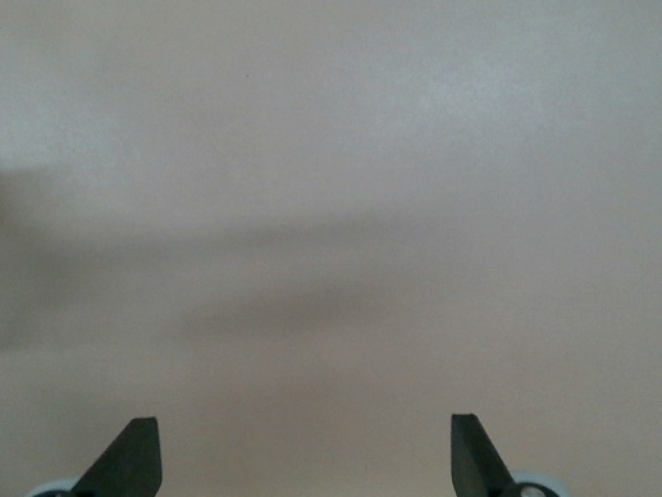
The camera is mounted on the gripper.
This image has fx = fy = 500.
What's the z-distance of the spot at [589, 318] from the camera? (in meters) A rough figure will do. Answer in JSON.
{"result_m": 0.61}

From this vantage point, how far off is the spot at [117, 164]? (in meters) A rough figure will do. Answer in JSON.
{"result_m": 0.64}

how far away is the spot at [396, 250] from the spot at [117, 164]
(in meters) A rough figure will do. Answer in JSON.
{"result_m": 0.38}

